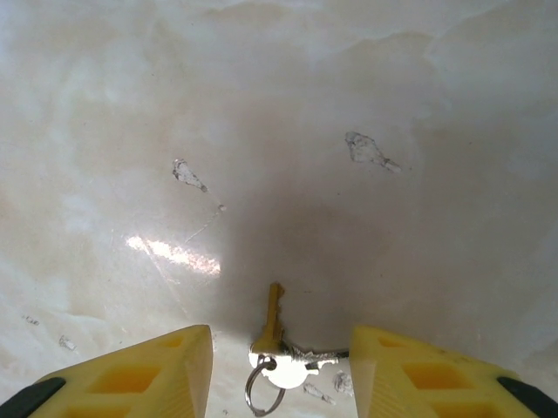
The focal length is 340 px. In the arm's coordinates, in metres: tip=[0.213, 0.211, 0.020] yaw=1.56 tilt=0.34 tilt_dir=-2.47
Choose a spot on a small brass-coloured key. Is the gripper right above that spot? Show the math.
Small brass-coloured key: at (274, 313)
Spot straight below the gripper: (290, 319)
Error right in the image ≈ -0.005 m
Error up in the image ≈ 0.002 m
Image right, in the arm's axes = (cos(yaw), sin(yaw)) = (cos(1.56), sin(1.56)) = (0.011, 1.000)
Image up, in the arm's axes = (-sin(yaw), cos(yaw)) = (-1.000, 0.011)
Move = error right × image right + error up × image up = -0.005 × (0.011, 1.000) + 0.002 × (-1.000, 0.011) = (-0.002, -0.005) m
Target = tip + move = (0.213, 0.211) + (-0.002, -0.005) = (0.211, 0.206) m
Distance to move = √((-0.002)² + (-0.005)²) = 0.005 m
Lined up (within 0.02 m)? 0.005 < 0.02, so yes
